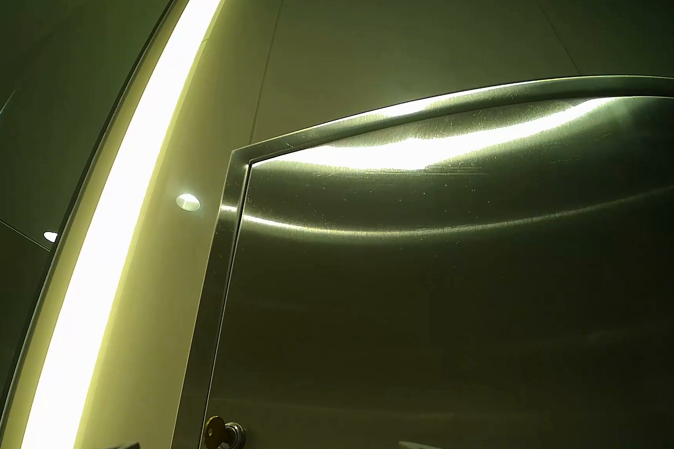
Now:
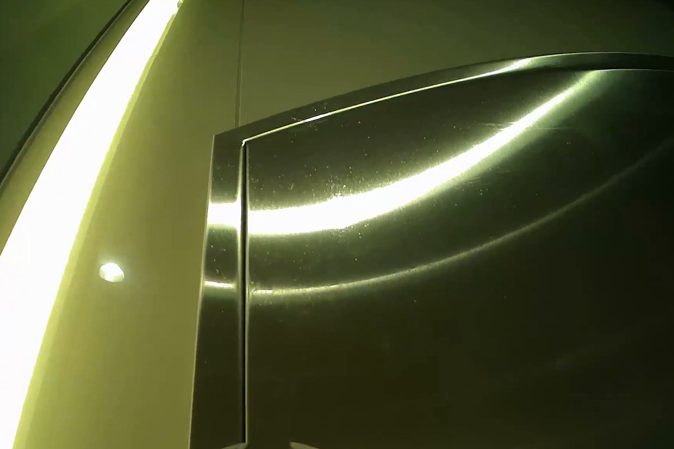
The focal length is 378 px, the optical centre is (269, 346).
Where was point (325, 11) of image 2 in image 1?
[348, 8]
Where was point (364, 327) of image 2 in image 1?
[281, 325]
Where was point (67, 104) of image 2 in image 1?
[128, 108]
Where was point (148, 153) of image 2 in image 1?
[188, 156]
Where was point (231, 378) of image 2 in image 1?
[210, 345]
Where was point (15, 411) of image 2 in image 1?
[95, 348]
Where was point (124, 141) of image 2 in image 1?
[173, 139]
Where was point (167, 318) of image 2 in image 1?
[184, 299]
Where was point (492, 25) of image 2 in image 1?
[482, 39]
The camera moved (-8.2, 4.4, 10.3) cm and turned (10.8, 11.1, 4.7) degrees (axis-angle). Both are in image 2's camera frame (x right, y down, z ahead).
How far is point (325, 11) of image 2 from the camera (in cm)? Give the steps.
Match in image 1: (348, 8)
Lens distortion: too large to triangulate
Estimated depth ≈ 36.8 cm
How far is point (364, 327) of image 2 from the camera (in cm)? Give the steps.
Match in image 1: (281, 325)
Lens distortion: small
With the camera's turn undone = (281, 325) rotated by (-10.8, -11.1, -4.7) degrees = (208, 399)
Disparity in x = 208 - 364 = -156 px
Pixels from centre = 208 - 269 = -61 px
Depth = (focal length · move right - pixels from centre · move ahead) / disparity = (378 · (-8.2) - (-61) · 10.3) / (-156) = (-3099.6 - (-628.3)) / (-156) = -2471.3 / (-156) = 15.8 cm
